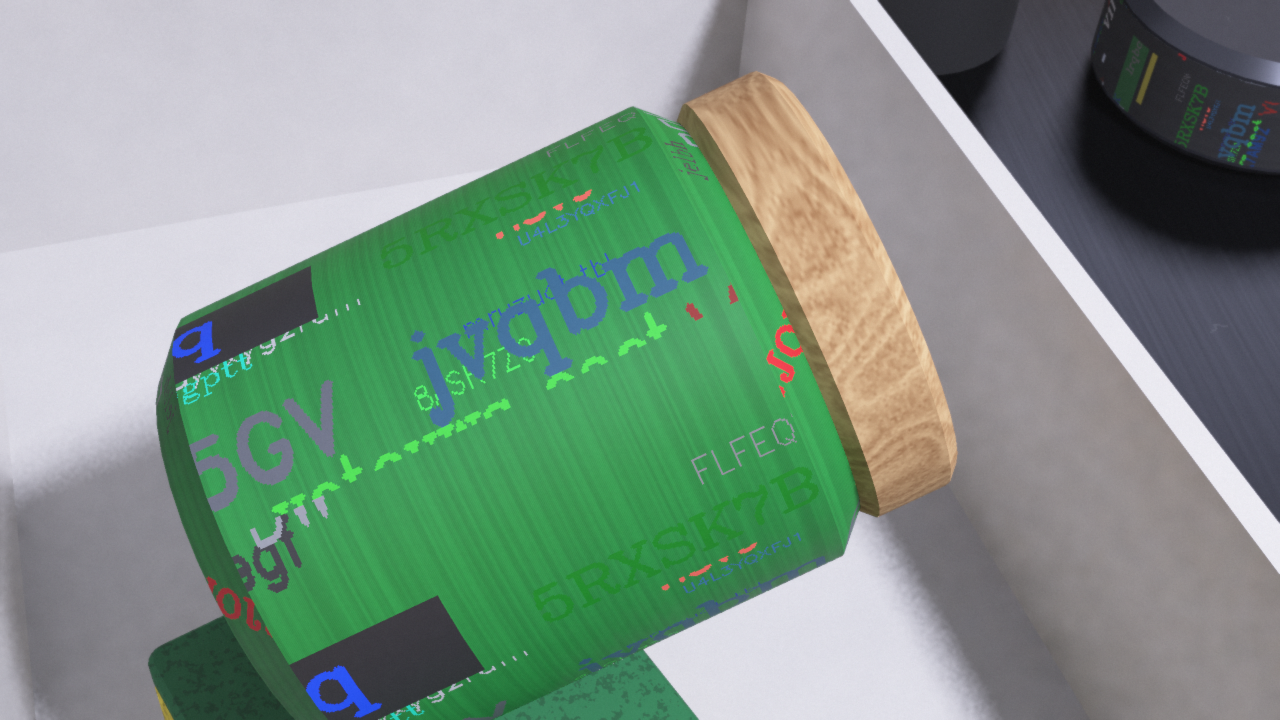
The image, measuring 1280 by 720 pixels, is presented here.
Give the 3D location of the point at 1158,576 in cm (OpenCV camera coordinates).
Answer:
(8.9, 3.7, 27.0)

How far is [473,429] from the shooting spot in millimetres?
198

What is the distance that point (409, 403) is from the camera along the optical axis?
0.199 meters

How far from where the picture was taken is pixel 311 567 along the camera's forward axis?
19.8 cm

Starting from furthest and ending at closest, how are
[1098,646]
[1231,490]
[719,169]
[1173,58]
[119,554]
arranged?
[1173,58], [119,554], [1098,646], [1231,490], [719,169]

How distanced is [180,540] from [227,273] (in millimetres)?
79

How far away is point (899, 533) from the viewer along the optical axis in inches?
13.04

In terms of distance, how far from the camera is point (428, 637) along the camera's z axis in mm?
203

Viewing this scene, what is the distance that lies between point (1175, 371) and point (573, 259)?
0.219 metres

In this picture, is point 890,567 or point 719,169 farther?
point 890,567

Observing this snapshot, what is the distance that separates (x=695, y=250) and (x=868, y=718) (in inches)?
5.30

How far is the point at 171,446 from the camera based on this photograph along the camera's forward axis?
207mm

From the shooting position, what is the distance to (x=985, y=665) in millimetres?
310

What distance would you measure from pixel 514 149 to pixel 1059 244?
0.162 m

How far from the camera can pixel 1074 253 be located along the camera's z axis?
40.1 cm

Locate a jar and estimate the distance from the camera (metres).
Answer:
(551, 414), 0.198 metres

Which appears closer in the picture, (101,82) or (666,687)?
(666,687)

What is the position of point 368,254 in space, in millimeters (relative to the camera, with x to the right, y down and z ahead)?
(-37, -14, 215)
